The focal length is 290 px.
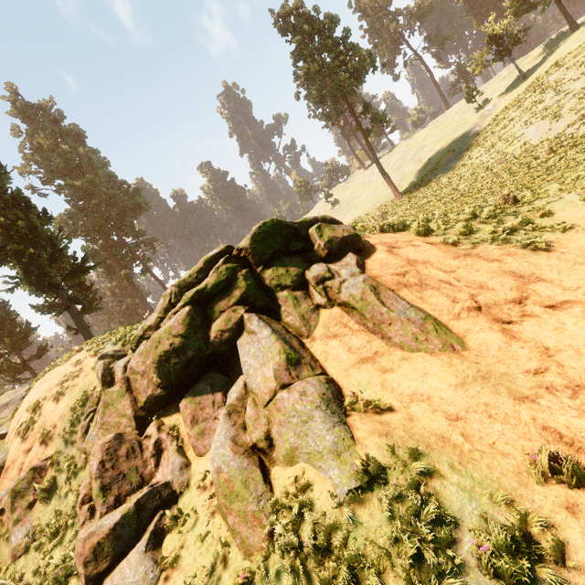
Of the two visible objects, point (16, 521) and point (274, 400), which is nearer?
point (274, 400)

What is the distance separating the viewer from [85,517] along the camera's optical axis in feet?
25.1

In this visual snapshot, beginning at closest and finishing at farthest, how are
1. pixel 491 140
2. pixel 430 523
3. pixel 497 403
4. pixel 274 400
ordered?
1. pixel 430 523
2. pixel 497 403
3. pixel 274 400
4. pixel 491 140

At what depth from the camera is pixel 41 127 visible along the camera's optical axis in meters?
40.8

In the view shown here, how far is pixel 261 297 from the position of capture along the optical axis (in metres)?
9.22

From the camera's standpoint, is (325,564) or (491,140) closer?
(325,564)

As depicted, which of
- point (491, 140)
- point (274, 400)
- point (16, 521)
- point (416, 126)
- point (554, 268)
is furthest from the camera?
point (416, 126)

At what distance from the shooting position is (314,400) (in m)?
6.02

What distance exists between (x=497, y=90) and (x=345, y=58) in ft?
77.2

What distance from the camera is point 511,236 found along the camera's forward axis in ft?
30.6

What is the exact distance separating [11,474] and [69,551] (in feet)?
17.9

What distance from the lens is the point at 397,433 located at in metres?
5.36

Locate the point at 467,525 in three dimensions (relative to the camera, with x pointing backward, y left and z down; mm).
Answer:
(-3973, -2377, 3160)

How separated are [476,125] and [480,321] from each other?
33294mm

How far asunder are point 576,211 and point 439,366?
814cm

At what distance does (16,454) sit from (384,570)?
14.8 meters

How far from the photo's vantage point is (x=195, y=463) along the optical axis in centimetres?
829

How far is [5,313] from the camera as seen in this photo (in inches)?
1108

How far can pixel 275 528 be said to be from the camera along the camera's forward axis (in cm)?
491

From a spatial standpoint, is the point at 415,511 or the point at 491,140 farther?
the point at 491,140

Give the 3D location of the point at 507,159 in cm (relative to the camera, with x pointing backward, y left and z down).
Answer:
(-2155, -1586, -980)

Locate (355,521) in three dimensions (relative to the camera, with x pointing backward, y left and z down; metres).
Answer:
(-4.41, -0.94, 3.46)

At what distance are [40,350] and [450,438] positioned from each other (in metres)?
38.0
